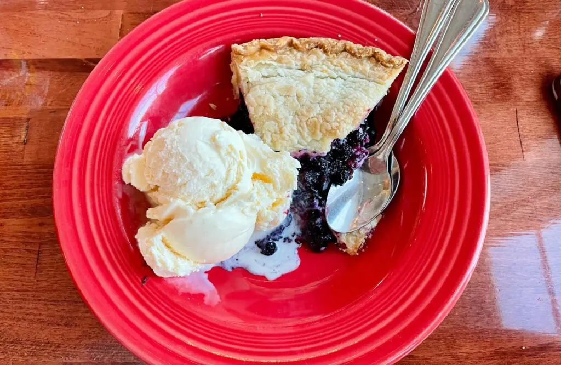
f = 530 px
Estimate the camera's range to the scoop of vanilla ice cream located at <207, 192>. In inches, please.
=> 10.3 inches
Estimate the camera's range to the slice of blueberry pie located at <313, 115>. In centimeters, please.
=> 28.7 centimeters
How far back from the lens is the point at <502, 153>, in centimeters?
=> 30.8 centimeters
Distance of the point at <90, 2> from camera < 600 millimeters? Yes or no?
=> yes
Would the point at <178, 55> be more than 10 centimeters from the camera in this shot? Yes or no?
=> yes
